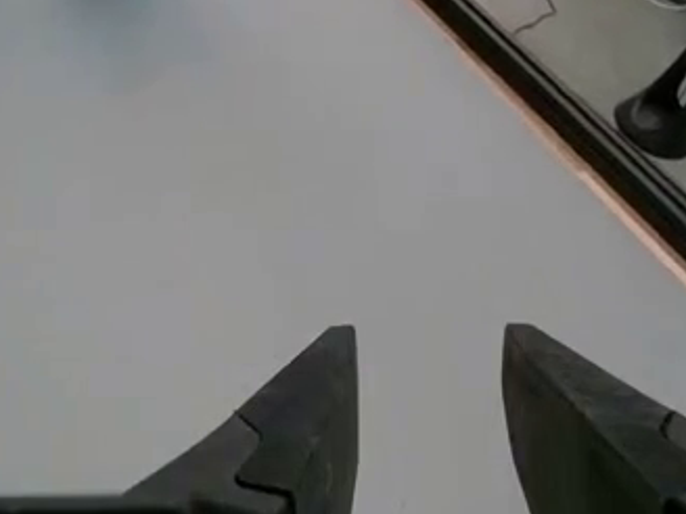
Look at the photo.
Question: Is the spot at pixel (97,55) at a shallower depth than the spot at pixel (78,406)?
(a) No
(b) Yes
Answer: a

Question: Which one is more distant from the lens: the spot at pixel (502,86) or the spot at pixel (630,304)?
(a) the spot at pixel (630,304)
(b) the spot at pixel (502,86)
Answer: b

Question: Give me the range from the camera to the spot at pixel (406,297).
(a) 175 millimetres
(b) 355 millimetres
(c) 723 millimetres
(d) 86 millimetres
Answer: b

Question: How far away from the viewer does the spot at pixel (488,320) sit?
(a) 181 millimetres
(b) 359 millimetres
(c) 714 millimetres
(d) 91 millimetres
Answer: b

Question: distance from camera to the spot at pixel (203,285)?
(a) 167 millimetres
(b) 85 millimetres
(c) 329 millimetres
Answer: c

